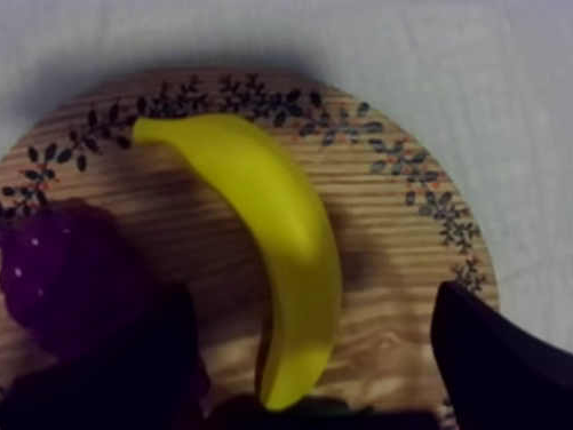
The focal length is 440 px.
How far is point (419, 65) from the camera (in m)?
0.24
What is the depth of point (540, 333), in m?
0.27
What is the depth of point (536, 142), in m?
0.26
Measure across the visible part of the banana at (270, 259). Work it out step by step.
True size ≈ 13.0 cm
Edges: (201, 116), (324, 369)
Size in the image = √((324 - 201)² + (369 - 116)²) = 281 px
